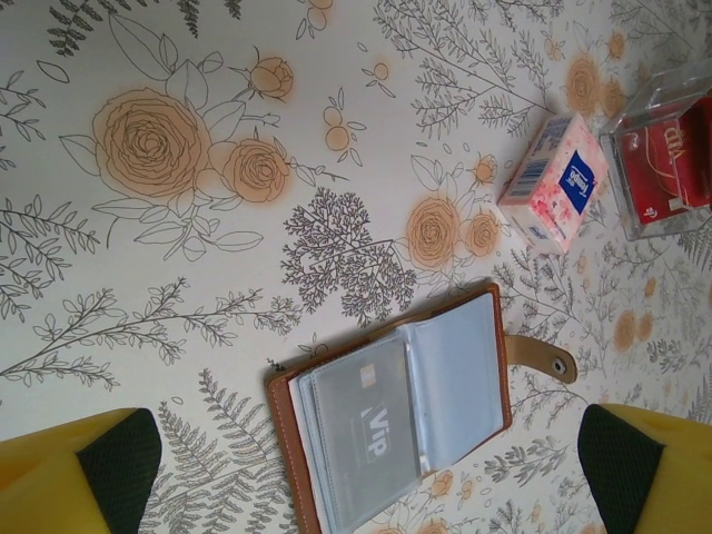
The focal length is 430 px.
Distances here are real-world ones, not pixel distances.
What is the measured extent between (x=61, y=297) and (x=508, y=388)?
27.0 cm

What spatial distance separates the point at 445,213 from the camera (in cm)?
24.8

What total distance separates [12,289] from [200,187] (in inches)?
2.82

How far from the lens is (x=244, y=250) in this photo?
0.185m

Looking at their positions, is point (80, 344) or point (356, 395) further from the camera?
point (356, 395)

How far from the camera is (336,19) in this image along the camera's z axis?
19.5cm

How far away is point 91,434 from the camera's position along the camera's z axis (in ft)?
0.253

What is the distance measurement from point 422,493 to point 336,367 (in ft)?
0.397

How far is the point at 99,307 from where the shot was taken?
0.157 metres

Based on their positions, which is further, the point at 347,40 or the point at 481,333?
the point at 481,333

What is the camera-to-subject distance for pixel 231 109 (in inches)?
6.89

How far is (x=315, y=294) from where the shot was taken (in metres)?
0.207

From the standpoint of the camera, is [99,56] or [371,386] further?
[371,386]

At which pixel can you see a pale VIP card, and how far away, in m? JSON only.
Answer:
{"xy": [361, 438], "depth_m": 0.219}

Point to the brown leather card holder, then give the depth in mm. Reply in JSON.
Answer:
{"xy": [393, 414], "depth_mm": 229}

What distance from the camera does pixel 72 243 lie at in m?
0.150

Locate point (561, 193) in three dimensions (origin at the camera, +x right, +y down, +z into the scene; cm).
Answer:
(12.2, -4.5, 26.2)

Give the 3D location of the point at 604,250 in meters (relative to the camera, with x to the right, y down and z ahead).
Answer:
(0.202, -0.014, 0.354)

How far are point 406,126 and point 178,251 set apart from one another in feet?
0.424
